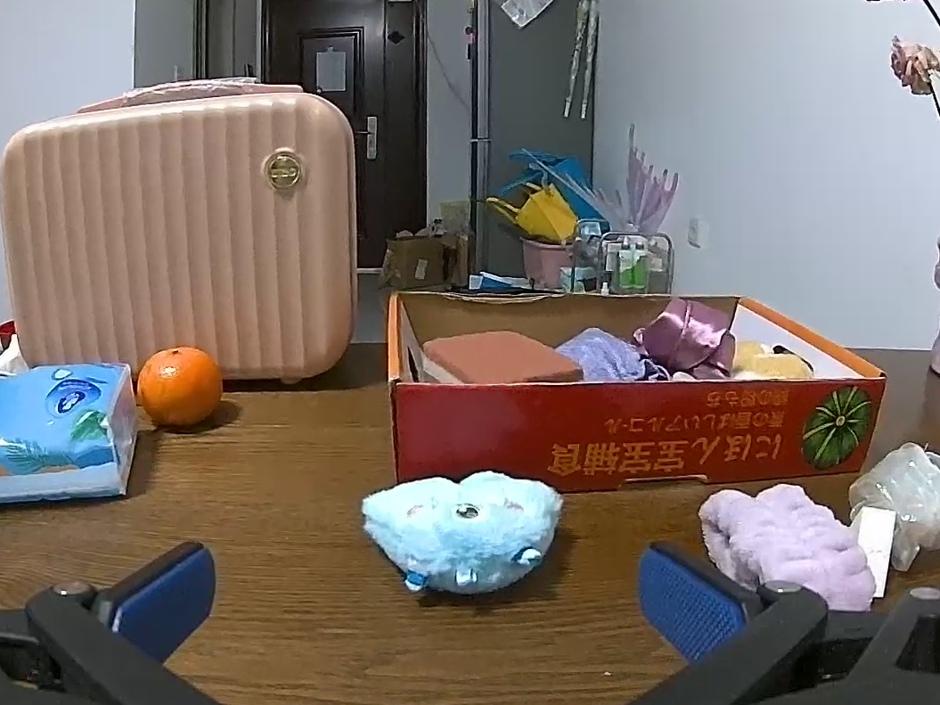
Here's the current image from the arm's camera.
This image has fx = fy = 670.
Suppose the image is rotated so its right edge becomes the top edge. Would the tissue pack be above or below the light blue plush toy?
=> below
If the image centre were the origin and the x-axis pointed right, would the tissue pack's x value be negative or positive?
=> negative
